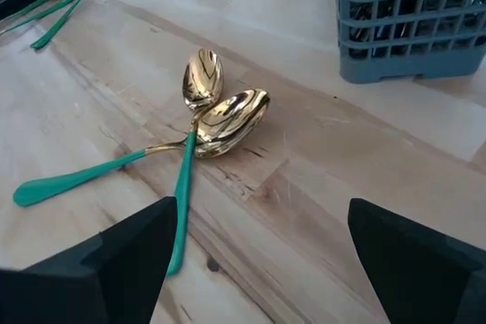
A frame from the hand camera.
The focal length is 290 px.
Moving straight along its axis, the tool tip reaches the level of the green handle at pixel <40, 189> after 0.100 meters.
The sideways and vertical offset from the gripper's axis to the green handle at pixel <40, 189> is 0.159 meters to the left and 0.042 meters down.
